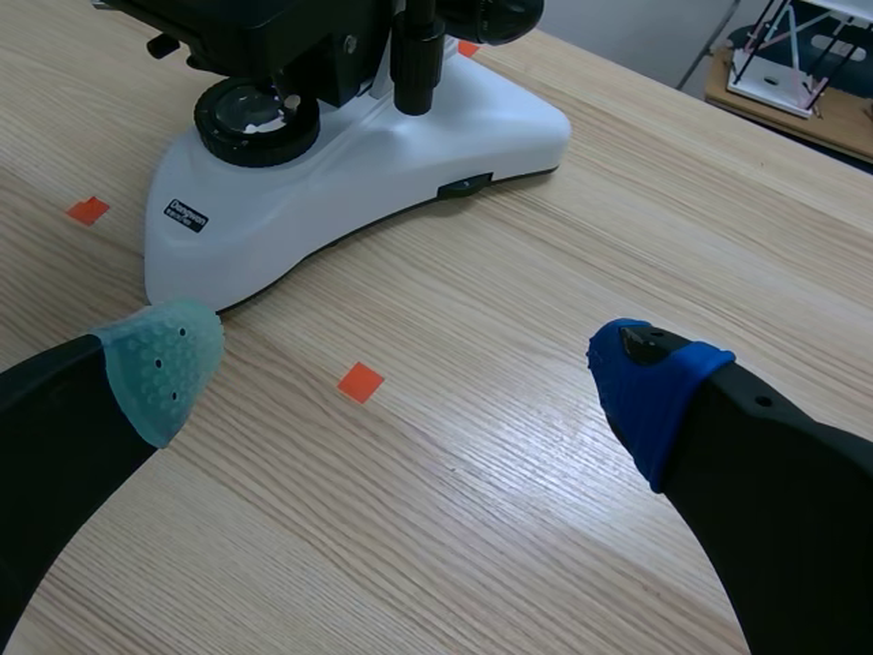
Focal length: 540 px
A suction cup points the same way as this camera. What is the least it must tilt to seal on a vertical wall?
59 deg.
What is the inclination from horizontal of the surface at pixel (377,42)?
82 deg.
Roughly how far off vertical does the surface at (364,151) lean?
52 deg.
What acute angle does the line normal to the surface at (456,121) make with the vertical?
16 deg.
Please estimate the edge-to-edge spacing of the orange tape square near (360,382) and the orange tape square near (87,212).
19.6 cm.
